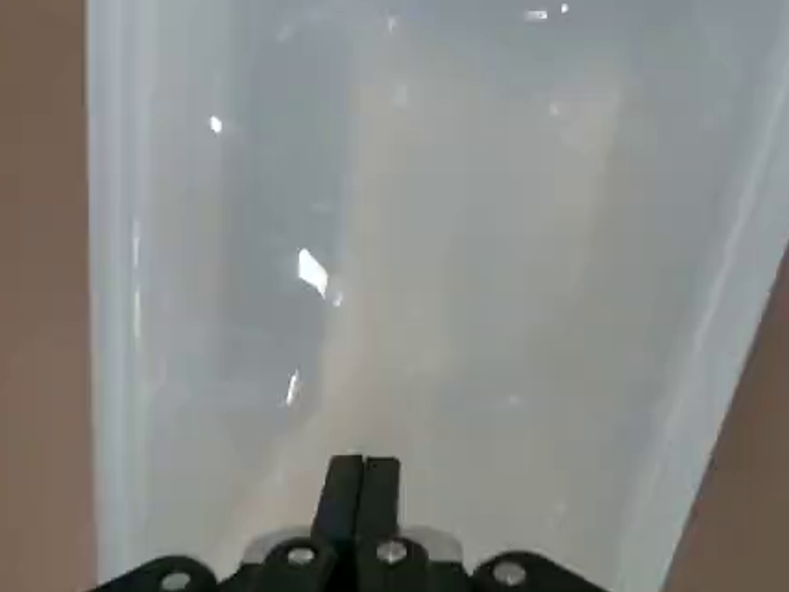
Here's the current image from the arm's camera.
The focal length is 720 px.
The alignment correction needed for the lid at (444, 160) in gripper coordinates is 21 millimeters to the right and 70 millimeters up.
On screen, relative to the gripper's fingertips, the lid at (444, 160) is higher.
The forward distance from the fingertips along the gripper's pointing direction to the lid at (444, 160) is 111 millimeters.
